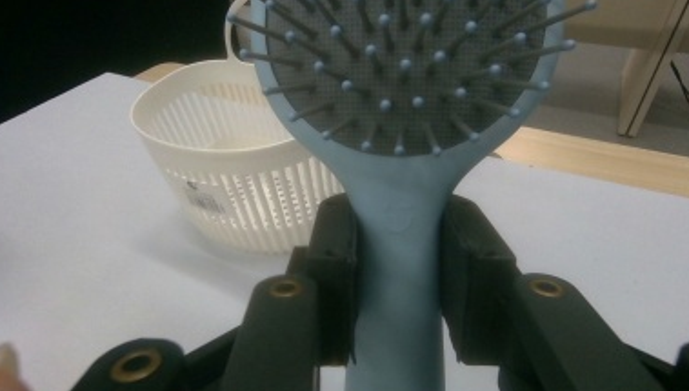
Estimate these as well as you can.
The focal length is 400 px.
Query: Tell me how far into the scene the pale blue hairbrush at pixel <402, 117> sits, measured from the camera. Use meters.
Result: Approximately 0.084 metres
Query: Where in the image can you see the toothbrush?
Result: Not in frame
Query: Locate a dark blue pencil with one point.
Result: No dark blue pencil in this image
